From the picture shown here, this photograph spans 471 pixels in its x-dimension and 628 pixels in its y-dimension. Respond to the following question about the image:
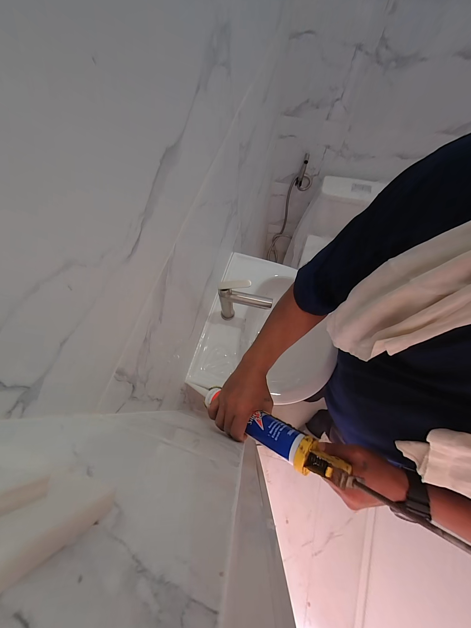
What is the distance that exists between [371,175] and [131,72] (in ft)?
3.38

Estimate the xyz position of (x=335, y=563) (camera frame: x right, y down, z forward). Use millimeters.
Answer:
(442, 1100, 1002)

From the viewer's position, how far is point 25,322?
0.16 m

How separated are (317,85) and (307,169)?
0.27 meters

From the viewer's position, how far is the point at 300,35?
0.64 m

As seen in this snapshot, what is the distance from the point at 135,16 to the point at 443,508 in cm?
67.8

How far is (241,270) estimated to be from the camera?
685 millimetres

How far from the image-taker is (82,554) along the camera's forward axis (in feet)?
0.25

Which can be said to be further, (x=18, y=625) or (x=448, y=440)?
(x=448, y=440)

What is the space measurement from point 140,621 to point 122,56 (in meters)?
0.47

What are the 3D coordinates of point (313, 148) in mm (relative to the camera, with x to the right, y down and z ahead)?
(332, -704, 969)

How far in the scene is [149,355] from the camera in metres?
0.35

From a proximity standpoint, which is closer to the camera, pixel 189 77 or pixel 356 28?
pixel 189 77

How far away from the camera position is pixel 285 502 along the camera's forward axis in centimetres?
111.5

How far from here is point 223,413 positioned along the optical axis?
1.356 ft

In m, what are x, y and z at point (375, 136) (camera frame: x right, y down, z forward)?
(0.575, -0.728, 0.935)

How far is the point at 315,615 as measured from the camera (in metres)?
0.92

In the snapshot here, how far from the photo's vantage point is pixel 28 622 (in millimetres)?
55

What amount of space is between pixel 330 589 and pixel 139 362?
1.38 m

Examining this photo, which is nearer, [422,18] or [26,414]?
[26,414]

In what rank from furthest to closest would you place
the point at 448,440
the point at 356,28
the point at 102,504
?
1. the point at 356,28
2. the point at 448,440
3. the point at 102,504

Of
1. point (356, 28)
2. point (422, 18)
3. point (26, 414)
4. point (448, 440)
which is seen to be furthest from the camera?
point (356, 28)

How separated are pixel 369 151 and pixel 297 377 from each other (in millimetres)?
1039
